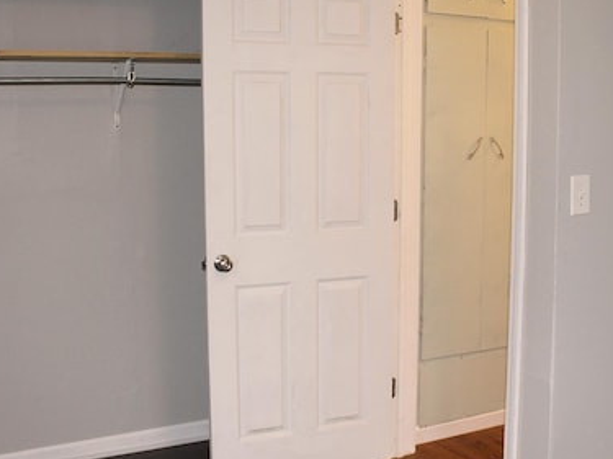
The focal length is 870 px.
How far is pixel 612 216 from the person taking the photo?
111 inches

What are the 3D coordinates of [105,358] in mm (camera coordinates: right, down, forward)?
(-832, 536, 3653)

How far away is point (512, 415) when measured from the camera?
2.89 m

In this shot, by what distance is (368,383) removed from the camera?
3.48 m

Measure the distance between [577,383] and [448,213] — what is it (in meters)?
1.15

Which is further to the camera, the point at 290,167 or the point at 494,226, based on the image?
the point at 494,226

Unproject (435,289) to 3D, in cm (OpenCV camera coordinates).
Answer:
(56, 26, 378)

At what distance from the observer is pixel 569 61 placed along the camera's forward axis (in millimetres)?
2659

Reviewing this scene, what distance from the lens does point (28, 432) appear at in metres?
3.56

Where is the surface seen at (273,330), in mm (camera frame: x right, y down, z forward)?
(-123, 384, 3306)

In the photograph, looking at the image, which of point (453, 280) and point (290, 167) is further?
point (453, 280)

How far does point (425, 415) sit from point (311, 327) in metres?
0.81

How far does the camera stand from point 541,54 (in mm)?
2692

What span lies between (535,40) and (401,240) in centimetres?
108

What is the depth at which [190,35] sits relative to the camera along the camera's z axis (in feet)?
12.0

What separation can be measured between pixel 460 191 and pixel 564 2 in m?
1.29

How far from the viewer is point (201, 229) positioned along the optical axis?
3.74 metres

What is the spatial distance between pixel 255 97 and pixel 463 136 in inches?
40.8

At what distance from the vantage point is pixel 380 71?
3335 mm

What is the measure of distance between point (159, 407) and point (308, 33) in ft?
5.60
